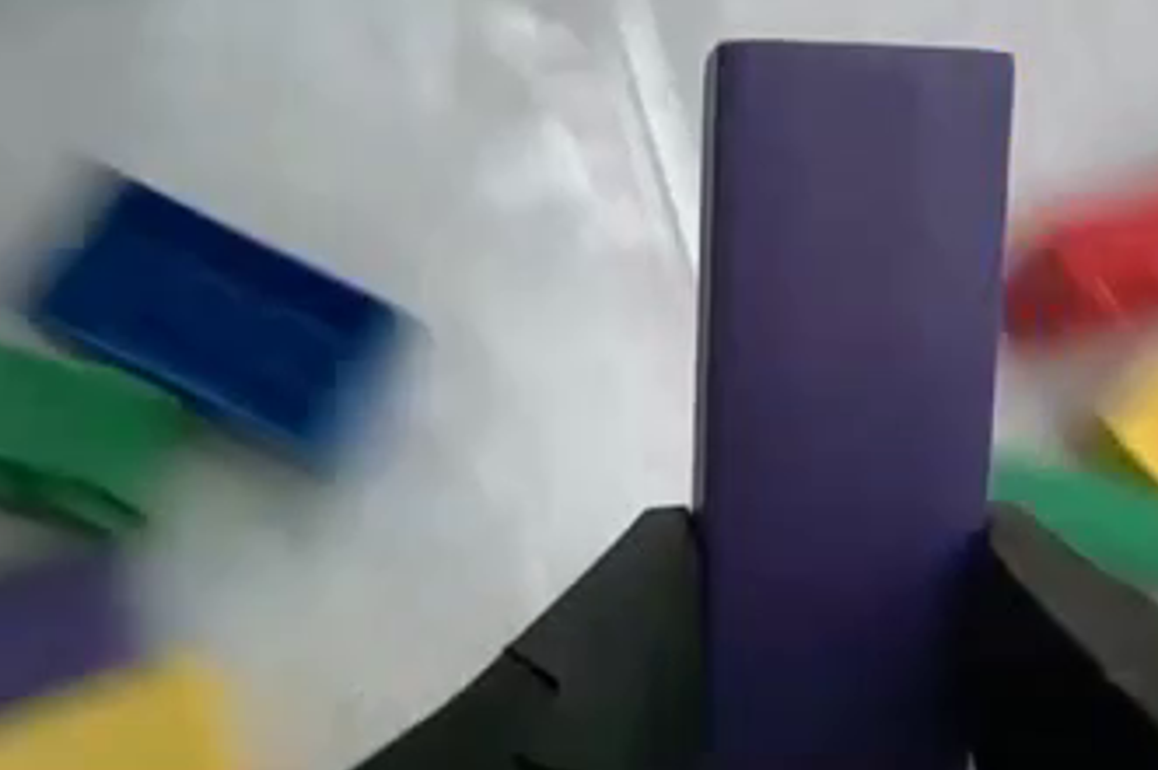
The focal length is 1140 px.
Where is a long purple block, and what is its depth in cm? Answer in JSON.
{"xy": [858, 131], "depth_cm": 9.3}
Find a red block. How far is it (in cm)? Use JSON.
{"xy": [1156, 253], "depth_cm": 23.2}
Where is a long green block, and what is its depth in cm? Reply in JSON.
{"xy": [5, 425], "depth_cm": 18.2}
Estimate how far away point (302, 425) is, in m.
0.203
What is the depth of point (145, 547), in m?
0.210
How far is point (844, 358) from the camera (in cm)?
9.5
